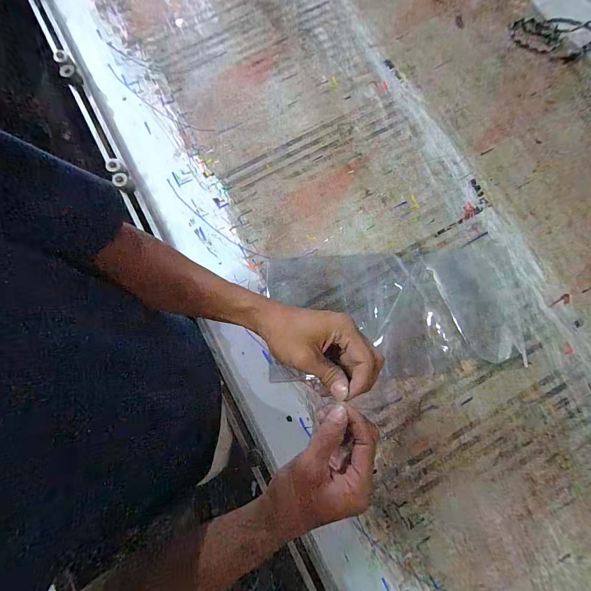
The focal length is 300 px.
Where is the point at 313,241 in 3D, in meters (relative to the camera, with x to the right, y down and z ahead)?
(0.039, -0.112, 0.637)

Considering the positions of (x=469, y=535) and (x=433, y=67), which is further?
(x=433, y=67)

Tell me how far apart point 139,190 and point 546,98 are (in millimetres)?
911

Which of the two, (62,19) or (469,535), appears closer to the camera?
(469,535)

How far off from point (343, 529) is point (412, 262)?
0.511 meters

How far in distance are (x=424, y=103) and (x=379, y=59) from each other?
15.3 centimetres

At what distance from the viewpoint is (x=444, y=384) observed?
56.8 cm

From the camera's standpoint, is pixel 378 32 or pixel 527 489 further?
pixel 378 32

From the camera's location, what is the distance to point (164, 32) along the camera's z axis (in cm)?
74.5

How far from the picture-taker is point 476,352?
0.572 meters

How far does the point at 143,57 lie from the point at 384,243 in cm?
71.5

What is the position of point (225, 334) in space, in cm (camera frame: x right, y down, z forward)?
(-13.5, 7.6, 60.2)

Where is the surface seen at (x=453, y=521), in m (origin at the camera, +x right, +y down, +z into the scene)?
(0.278, 0.396, 0.520)

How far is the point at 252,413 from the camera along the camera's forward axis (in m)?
0.565

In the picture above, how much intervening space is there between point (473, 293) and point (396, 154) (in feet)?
1.122

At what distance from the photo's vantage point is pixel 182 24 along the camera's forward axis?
0.744 metres

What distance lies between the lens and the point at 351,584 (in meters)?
0.515

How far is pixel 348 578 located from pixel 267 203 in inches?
28.14

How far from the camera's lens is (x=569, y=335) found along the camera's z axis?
0.565 metres

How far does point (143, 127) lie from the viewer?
0.703 m

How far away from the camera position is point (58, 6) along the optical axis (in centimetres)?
75.0
